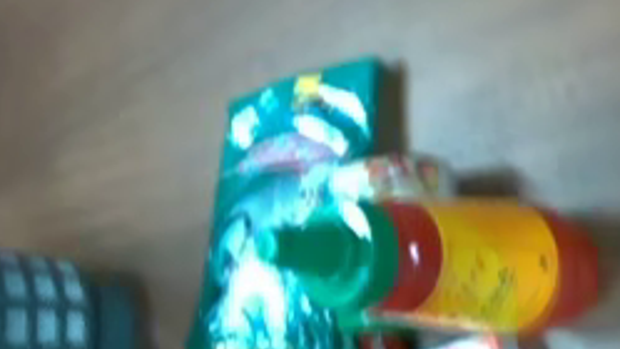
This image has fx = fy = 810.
Estimate how far from the lens the green lid is.
27.5cm
How wide does the bottle measure?
4.7cm
I'm wondering how far the green lid @ 334,250 is from the bottle @ 456,262.
5.0cm
